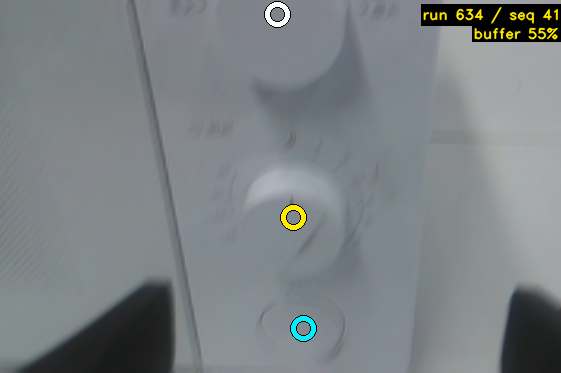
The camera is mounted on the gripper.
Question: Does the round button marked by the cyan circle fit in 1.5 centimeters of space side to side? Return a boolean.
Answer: False

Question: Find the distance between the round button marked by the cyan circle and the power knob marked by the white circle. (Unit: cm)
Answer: 13.9

